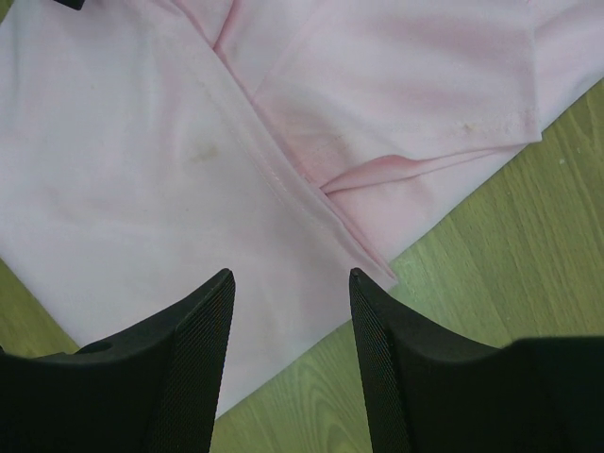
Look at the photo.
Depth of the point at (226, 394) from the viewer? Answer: 22.8 cm.
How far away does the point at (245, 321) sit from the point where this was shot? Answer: 23.2 cm.
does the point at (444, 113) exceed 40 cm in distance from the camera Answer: No.
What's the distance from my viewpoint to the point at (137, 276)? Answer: 23.3 cm.
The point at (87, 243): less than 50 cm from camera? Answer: Yes.
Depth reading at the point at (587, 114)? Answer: 20.8 cm.
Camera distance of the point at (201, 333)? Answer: 10.2 cm.
